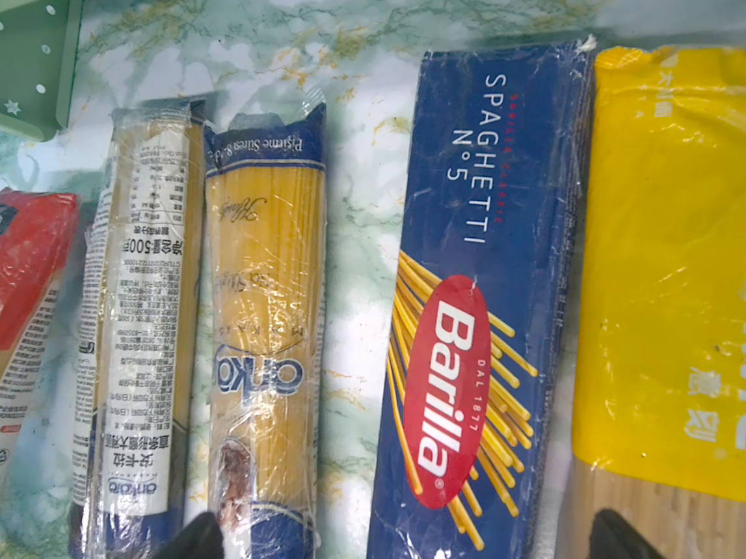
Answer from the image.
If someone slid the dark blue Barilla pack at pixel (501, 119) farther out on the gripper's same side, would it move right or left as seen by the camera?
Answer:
Right
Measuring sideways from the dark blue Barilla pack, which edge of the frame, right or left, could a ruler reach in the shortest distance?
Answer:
Right
